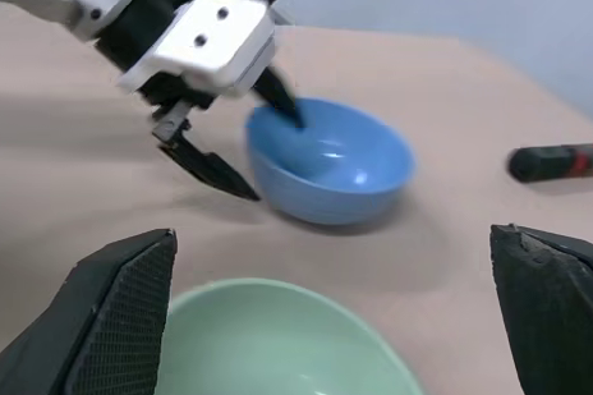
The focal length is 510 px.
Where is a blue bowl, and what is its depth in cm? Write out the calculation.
Pixel: (339, 170)
Edge pixels: (251, 161), (413, 161)
Span in pixels = 413 - 251 = 162 px
Real span ≈ 12.4 cm
Distance = focal length * real span / span in pixels = 510 * 12.4 / 162 = 39.0 cm
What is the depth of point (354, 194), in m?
0.335
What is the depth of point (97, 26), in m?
0.267
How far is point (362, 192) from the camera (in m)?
0.336
